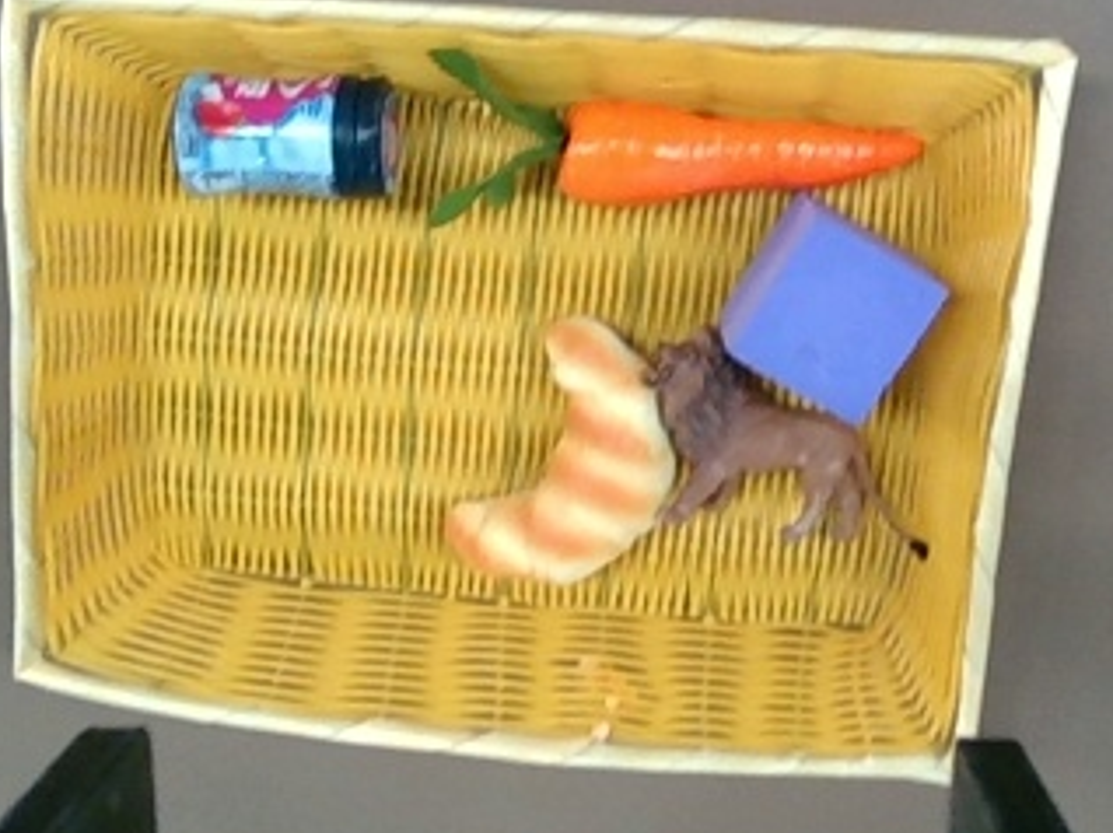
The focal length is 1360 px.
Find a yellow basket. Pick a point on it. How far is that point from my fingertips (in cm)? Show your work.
Where the fingertips would meet: at (566, 768), depth ≈ 16.4 cm
Yellow basket: at (264, 390), depth ≈ 57.6 cm
Forward = object depth - fingertip depth = 57.6 - 16.4 = 41.2 cm
Right of the fingertips ≈ -15.6 cm
Down from the fingertips ≈ -1.1 cm
Distance = √(forward² + right² + down²) = √(41.2² + (-15.6)² + (-1.1)²) = 44.1 cm
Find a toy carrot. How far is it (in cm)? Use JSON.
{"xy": [628, 148], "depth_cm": 51.9}
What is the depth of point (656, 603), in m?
0.584
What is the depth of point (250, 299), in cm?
56.9
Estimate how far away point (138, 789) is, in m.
0.146
